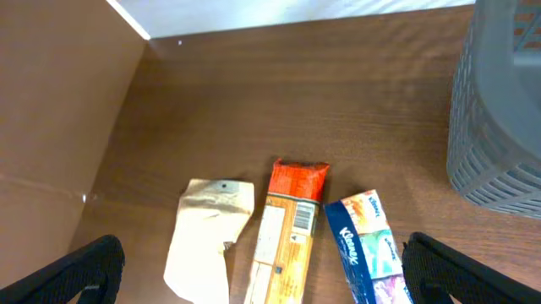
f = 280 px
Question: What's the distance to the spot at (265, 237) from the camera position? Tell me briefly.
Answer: Somewhere near 40.4 centimeters.

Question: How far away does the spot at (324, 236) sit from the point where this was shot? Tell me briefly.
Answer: 41.1 centimeters.

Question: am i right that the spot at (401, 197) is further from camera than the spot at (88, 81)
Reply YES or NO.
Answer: NO.

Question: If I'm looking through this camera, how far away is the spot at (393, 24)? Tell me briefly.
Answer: 50.7 centimeters or so.

